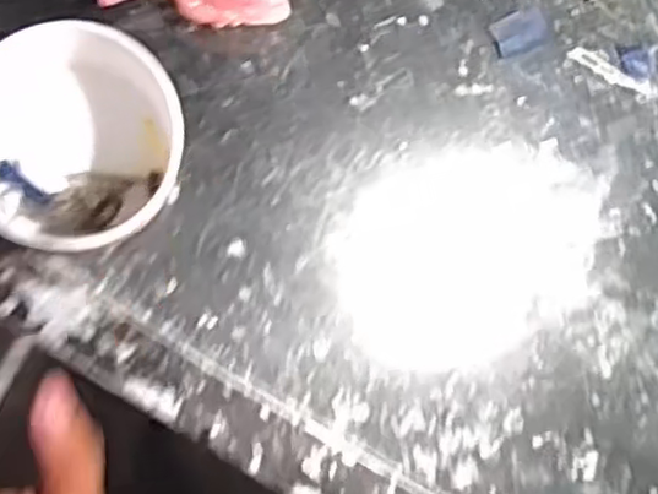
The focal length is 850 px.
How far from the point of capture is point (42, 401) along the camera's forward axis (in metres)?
0.312

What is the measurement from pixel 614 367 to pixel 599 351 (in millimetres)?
10

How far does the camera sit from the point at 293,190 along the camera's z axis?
0.409 meters

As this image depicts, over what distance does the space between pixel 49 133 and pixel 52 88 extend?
0.021m

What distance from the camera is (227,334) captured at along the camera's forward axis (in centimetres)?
40.0

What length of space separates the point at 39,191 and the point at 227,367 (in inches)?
4.68

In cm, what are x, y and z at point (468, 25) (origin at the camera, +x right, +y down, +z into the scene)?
(6.4, -10.9, 43.0)

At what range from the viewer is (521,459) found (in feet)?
1.384

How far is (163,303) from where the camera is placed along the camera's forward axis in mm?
398

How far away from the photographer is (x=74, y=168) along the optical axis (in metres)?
0.386

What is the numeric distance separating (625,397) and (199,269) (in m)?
0.206

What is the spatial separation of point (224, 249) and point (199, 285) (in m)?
0.021

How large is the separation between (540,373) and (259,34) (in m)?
0.206

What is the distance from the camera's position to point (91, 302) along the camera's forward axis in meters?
0.389

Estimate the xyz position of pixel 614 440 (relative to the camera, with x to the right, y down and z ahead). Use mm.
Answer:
(126, 88, 431)

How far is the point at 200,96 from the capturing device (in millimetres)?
404

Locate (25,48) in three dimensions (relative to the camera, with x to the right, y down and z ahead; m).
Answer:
(-0.141, -0.092, 0.372)

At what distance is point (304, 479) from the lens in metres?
0.404
